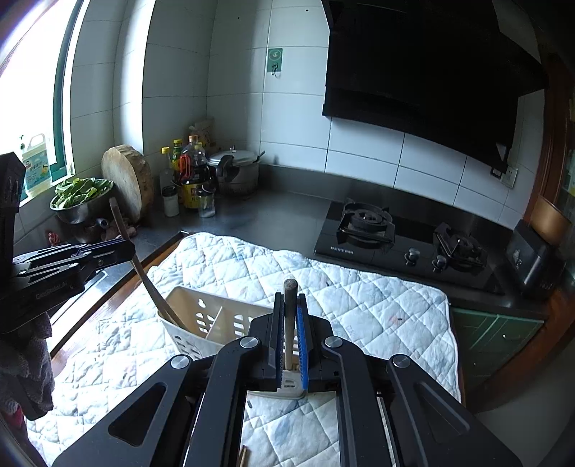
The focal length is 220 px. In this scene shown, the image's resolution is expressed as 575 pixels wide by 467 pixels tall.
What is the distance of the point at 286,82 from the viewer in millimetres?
792

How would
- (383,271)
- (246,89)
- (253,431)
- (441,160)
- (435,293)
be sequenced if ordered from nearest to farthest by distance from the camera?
(253,431), (435,293), (383,271), (441,160), (246,89)

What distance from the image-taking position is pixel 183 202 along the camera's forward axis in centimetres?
78.2

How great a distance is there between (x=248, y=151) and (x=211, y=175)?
0.222 metres

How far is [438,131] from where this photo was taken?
64.3 cm

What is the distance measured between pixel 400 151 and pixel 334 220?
1.440 feet

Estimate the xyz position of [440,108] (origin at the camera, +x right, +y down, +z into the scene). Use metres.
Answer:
(0.600, -0.532, 0.584)

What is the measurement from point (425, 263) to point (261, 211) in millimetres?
622

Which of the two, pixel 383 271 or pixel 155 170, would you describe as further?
pixel 155 170

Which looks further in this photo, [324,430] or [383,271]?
[383,271]

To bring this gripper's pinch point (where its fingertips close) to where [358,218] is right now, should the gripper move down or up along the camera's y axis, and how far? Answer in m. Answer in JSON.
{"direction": "up", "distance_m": 0.129}

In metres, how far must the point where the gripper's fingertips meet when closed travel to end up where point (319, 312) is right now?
0.314

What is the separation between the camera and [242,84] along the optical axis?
0.844 metres

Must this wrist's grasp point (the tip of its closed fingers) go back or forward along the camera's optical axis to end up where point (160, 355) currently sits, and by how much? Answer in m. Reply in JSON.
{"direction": "forward", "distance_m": 0.170}

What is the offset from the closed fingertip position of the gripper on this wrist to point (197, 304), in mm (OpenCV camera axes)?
(-118, 42, 139)

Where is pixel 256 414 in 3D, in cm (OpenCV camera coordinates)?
(-4.3, 24.1, 24.5)

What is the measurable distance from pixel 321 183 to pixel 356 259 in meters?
0.475

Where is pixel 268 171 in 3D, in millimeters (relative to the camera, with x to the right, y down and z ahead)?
(-87, -348, 1014)

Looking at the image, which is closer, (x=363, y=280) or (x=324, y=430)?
(x=324, y=430)

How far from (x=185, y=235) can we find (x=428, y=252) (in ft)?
2.804

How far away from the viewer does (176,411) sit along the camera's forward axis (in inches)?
1.72

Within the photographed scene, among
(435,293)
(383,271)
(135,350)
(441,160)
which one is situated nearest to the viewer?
(135,350)

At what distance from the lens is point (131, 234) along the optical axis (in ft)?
2.021

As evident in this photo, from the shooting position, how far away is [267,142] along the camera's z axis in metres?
0.974

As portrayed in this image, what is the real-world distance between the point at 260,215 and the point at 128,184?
1.623 ft

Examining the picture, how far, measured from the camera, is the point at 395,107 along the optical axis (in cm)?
66.1

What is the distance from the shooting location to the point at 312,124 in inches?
34.22
